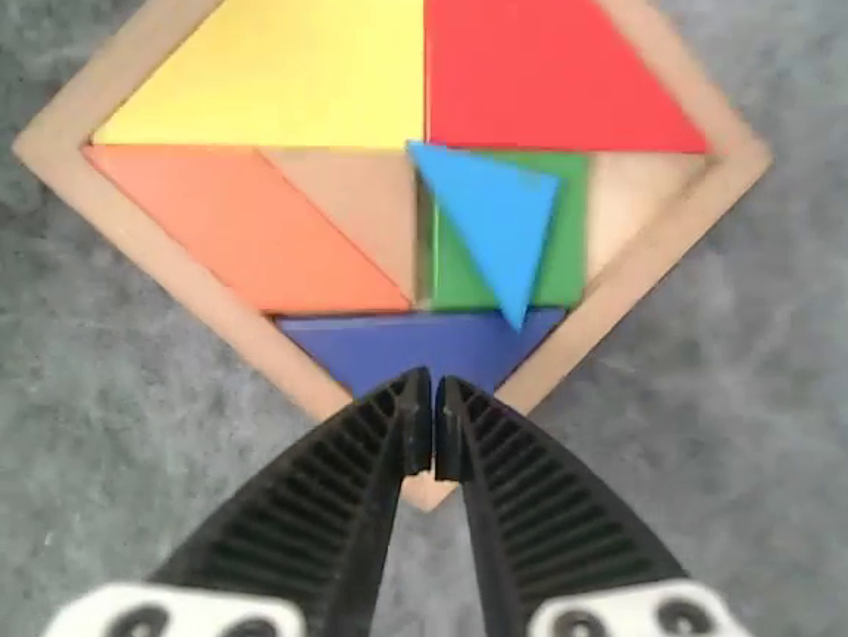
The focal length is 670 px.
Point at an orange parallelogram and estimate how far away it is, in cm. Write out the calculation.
Pixel: (243, 221)
Edges: (208, 268), (289, 182)
Size in pixels = √((289 − 208)² + (268 − 182)²) = 118 px
Actual size ≈ 2.6 cm
Distance from the camera = focal length × actual size ÷ size in pixels = 670 × 2.6 ÷ 118 = 14.8 cm
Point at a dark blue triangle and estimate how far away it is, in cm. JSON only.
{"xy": [421, 339], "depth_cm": 16.2}
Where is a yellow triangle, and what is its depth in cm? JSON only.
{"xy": [294, 59], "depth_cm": 14.6}
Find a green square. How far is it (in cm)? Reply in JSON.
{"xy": [565, 275], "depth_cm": 16.5}
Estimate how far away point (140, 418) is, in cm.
16.3
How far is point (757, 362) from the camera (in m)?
0.183
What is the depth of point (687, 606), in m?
0.075
